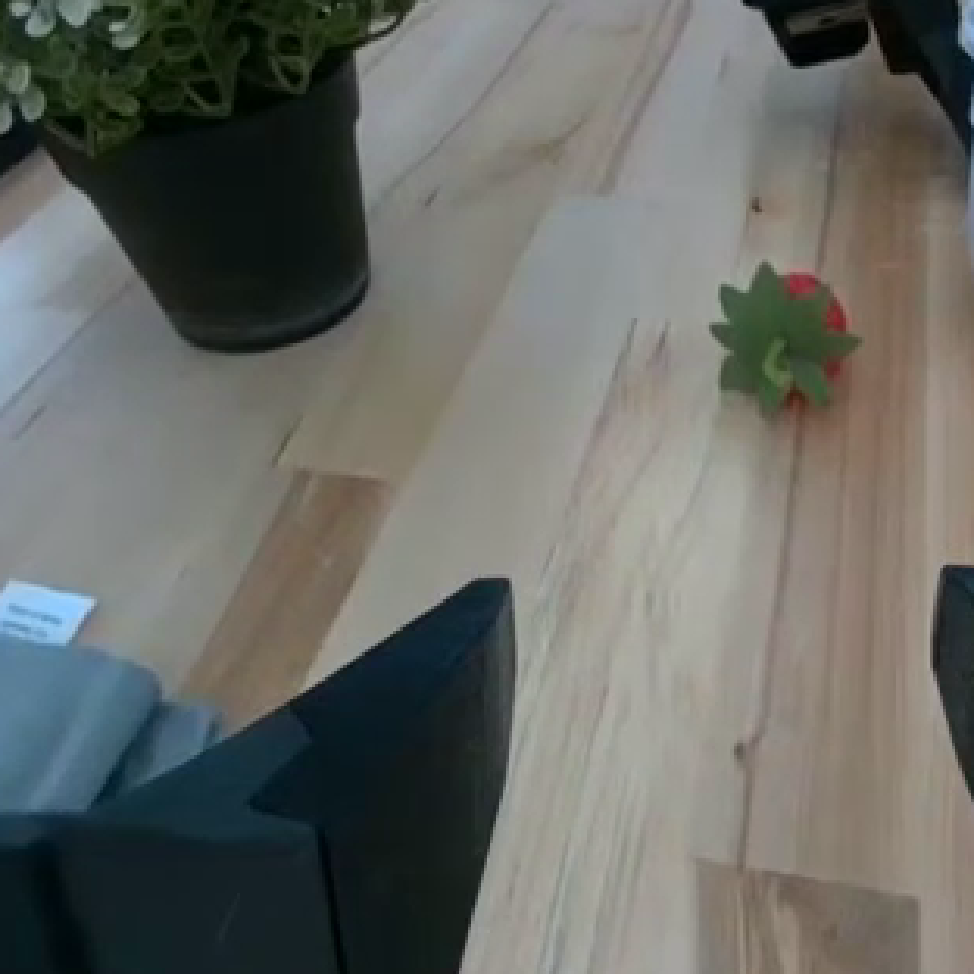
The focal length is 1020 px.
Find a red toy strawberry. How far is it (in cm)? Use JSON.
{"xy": [785, 332], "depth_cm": 26.3}
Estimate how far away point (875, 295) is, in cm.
31.3
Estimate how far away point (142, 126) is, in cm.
23.8
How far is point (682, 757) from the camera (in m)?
0.203
